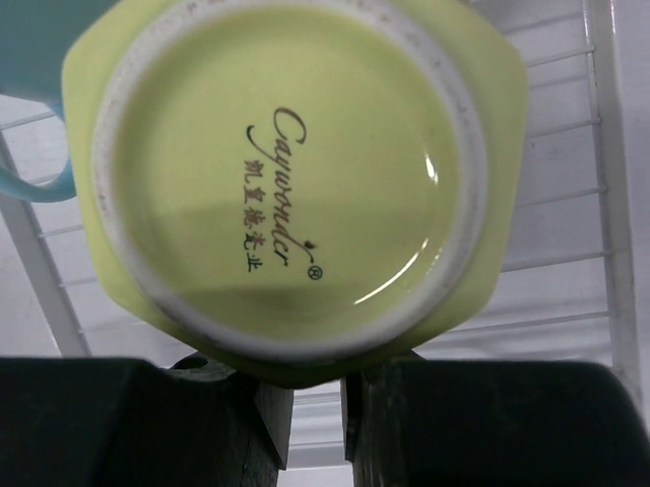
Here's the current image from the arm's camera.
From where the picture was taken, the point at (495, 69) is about 7 centimetres away.
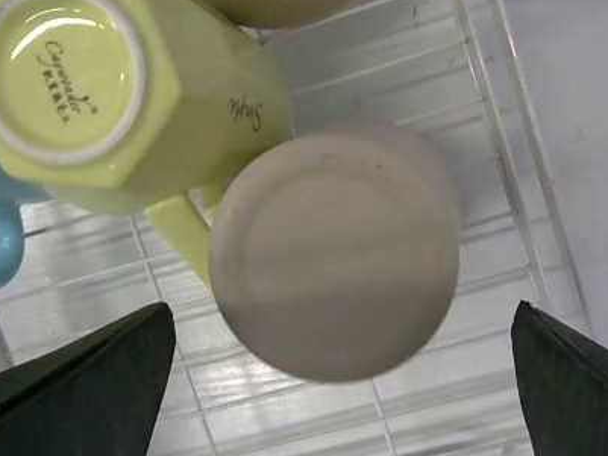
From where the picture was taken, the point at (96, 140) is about 17 centimetres away.
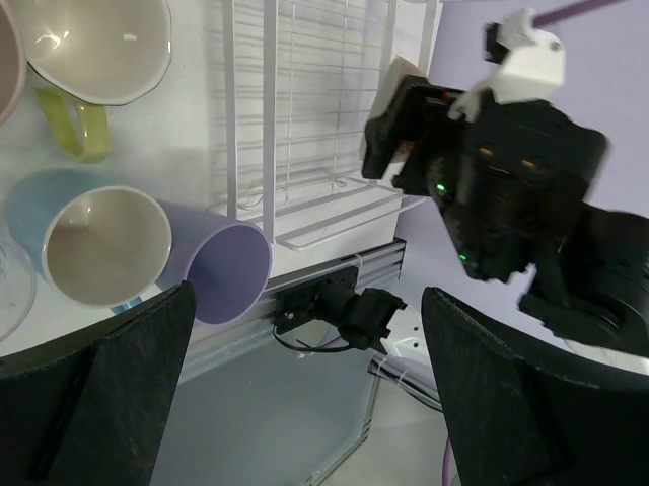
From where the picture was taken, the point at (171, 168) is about 38 centimetres away.
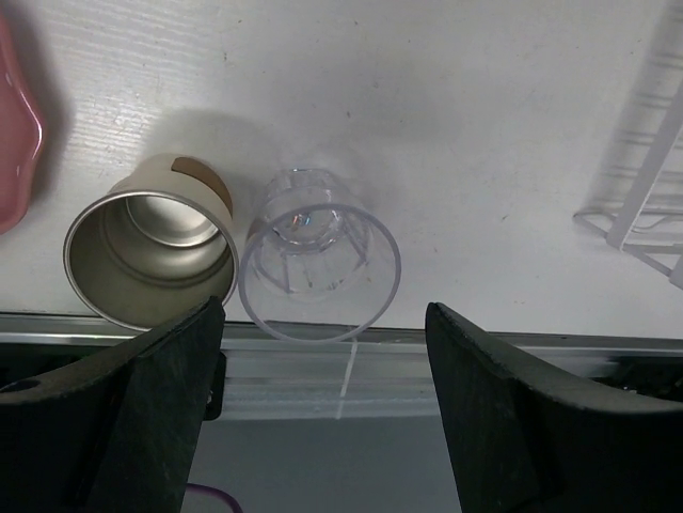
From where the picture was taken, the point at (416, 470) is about 46 centimetres away.
